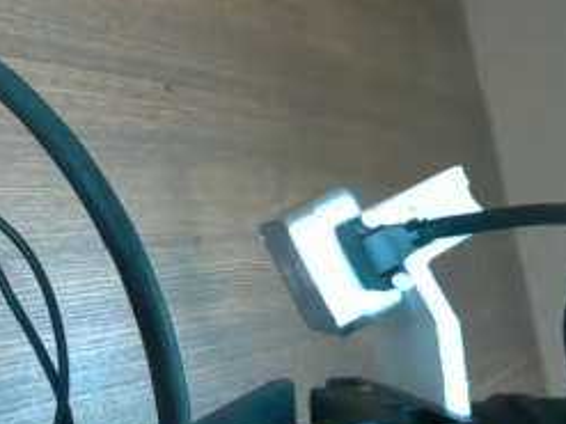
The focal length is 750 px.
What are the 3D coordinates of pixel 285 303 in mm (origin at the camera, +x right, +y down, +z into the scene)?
(0, 62, 509)

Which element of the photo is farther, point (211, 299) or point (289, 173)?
point (289, 173)

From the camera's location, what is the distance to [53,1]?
38.9cm

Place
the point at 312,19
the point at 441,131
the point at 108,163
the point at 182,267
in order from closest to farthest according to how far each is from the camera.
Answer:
1. the point at 108,163
2. the point at 182,267
3. the point at 312,19
4. the point at 441,131

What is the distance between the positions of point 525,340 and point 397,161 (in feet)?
1.005

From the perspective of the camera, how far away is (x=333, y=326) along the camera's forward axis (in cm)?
22.4

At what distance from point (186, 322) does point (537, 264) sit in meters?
0.594

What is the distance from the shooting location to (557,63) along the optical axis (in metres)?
0.876

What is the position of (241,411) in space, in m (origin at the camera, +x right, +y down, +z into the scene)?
(-0.015, 0.069, 0.257)

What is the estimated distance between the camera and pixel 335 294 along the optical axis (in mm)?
221

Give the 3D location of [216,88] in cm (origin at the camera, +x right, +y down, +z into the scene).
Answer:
(-4.6, -8.2, 49.4)

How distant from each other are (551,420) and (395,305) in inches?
2.20

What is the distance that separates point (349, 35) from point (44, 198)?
1.272 feet

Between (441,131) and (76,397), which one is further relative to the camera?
(441,131)

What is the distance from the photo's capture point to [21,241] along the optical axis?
33.9 centimetres

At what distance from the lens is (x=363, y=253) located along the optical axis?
220 millimetres

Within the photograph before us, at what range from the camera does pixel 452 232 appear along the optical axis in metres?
0.217

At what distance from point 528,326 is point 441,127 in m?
0.261

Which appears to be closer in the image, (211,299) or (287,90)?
(211,299)

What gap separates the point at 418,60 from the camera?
2.570ft

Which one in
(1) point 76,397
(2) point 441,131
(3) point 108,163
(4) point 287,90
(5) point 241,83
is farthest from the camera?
(2) point 441,131

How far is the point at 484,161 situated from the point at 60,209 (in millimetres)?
616

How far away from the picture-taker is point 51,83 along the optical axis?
376 millimetres
